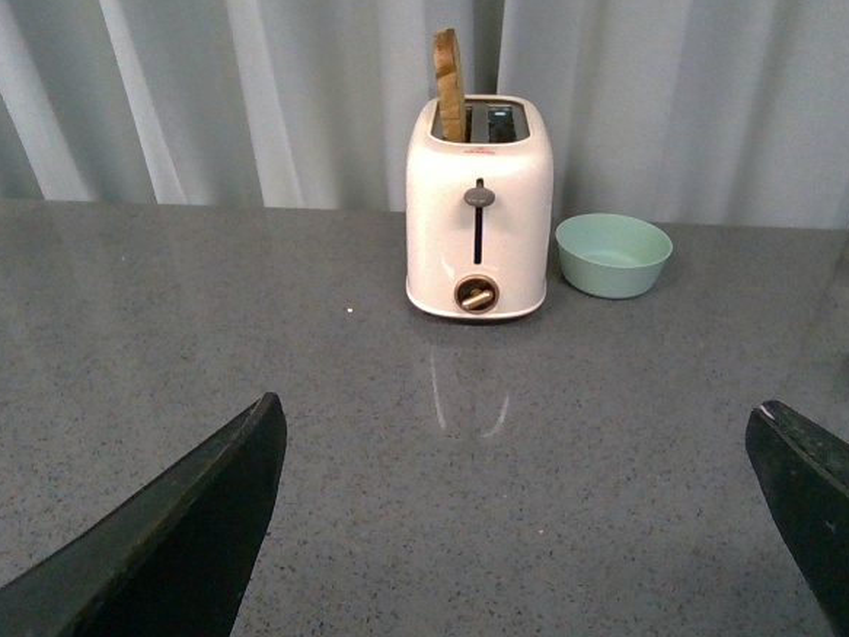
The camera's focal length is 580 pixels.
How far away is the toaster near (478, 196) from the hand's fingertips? Approx. 36.0 cm
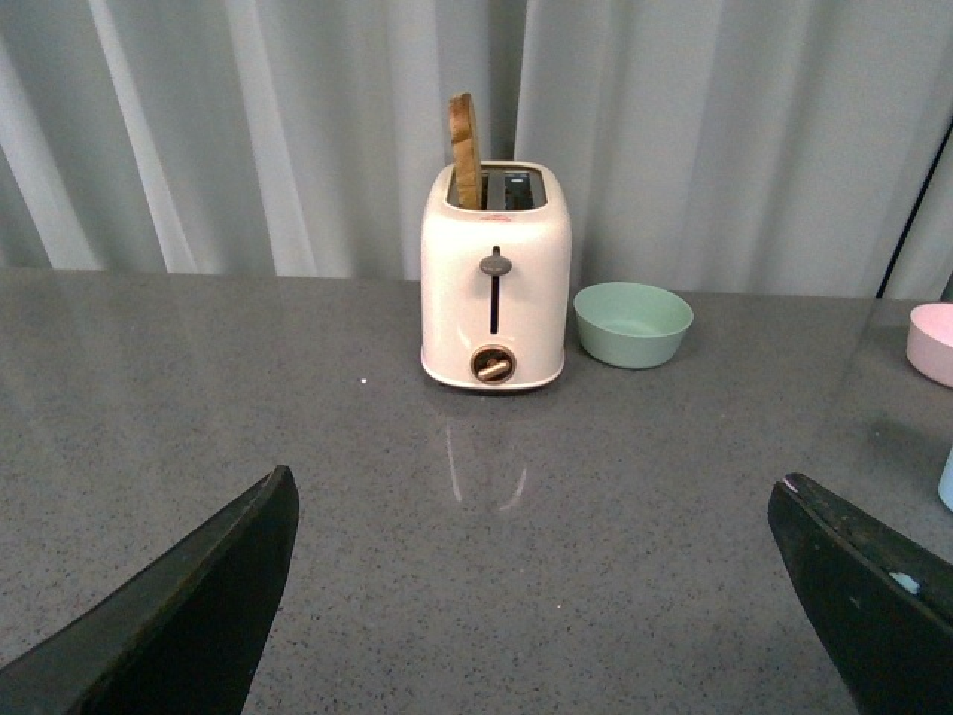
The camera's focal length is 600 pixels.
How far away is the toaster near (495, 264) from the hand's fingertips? Approx. 36.6 cm
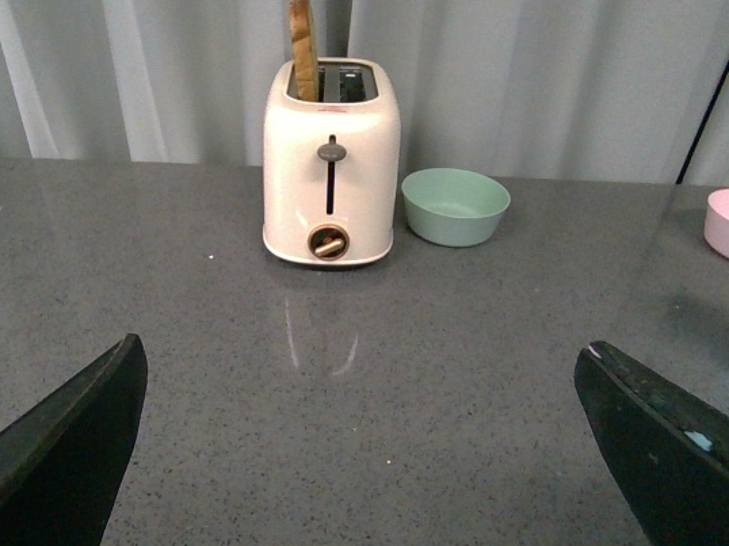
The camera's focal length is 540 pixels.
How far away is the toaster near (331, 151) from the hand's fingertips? Approx. 36.7 cm
